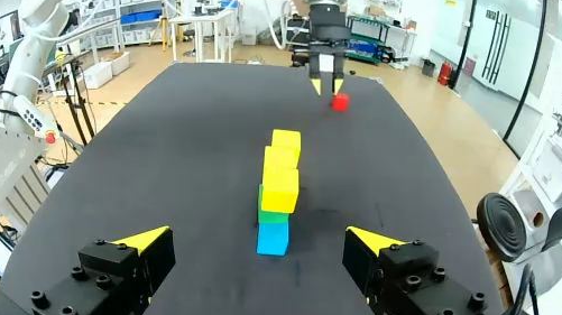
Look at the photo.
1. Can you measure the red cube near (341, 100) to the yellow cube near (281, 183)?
0.352 meters
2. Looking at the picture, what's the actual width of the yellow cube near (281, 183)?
0.031 meters
